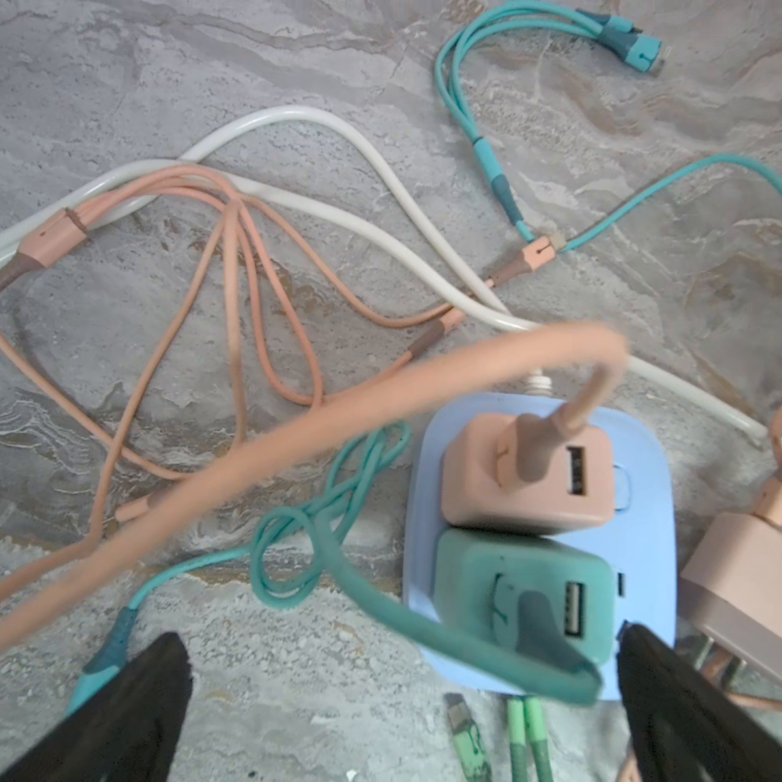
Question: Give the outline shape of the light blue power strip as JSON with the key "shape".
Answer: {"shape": "rounded rectangle"}

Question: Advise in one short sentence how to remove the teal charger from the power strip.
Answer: Grip the charger by its body and pull it straight out, without tugging on the cable.

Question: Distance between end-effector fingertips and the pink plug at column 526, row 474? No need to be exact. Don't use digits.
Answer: Forty-six millimetres.

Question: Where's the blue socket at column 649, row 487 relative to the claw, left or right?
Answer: Right.

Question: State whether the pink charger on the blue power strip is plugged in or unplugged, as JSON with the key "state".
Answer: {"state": "plugged in"}

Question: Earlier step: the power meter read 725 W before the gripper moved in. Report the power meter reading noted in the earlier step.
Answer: 725 W

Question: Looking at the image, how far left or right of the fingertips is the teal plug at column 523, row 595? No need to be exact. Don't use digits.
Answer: Thirty-one millimetres right.

